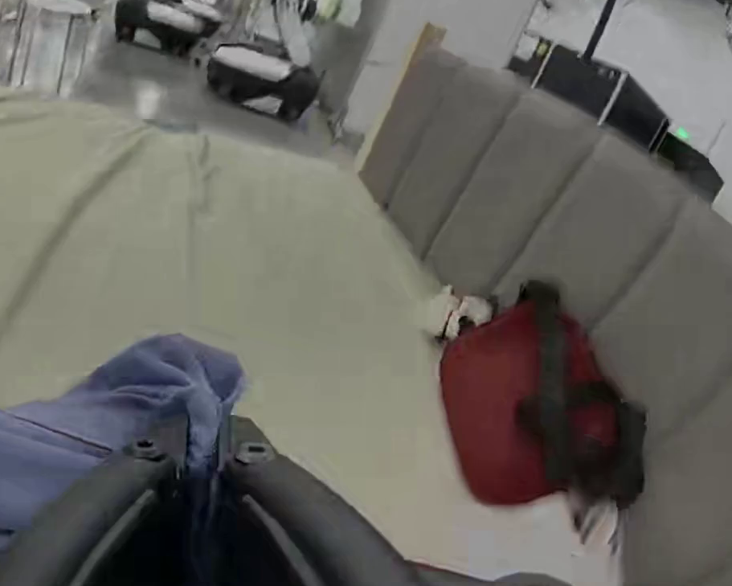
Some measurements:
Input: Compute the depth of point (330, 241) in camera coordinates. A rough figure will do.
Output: roughly 66 centimetres
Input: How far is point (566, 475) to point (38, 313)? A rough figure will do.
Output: roughly 51 centimetres
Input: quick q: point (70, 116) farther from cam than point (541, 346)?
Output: yes
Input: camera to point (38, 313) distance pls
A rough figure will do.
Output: roughly 31 centimetres
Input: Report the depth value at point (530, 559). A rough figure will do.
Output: roughly 40 centimetres
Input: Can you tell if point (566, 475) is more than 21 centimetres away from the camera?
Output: yes
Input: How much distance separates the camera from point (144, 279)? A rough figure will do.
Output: roughly 41 centimetres
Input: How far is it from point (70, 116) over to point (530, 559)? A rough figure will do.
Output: roughly 84 centimetres
